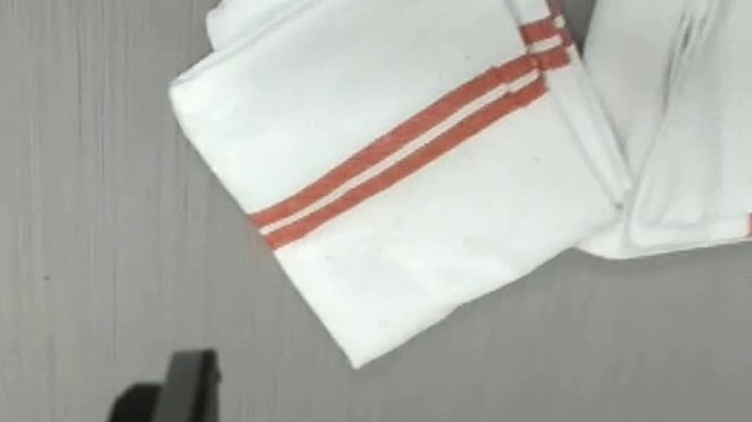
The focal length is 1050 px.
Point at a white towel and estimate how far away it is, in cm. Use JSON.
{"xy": [376, 128], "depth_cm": 45.6}
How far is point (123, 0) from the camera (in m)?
0.429
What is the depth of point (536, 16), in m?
0.450
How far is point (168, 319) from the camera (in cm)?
49.6
